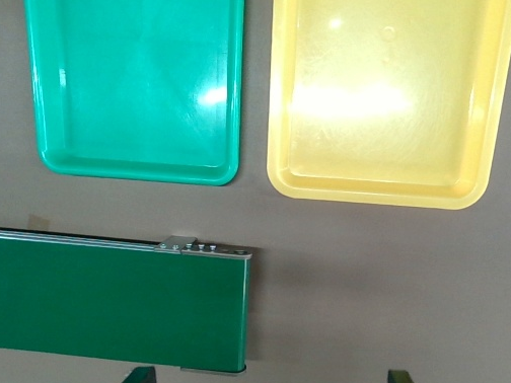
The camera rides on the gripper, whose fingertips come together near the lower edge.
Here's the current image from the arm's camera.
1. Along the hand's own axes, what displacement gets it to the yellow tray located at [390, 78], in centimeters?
right 12.0 cm / up 21.2 cm / forward 32.9 cm
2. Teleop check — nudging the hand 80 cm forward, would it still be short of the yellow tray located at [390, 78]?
no
